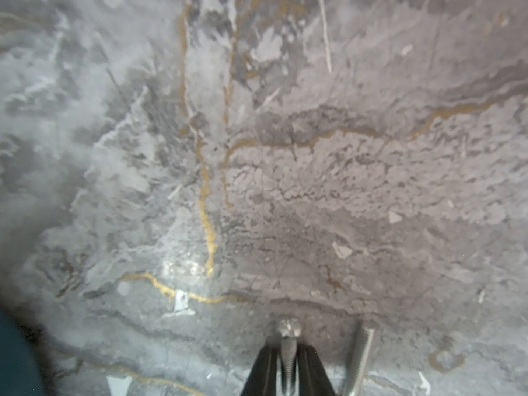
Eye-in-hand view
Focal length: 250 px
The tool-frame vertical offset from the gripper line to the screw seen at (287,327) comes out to 1.4 cm up.
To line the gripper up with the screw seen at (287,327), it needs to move 0.2 cm to the left.
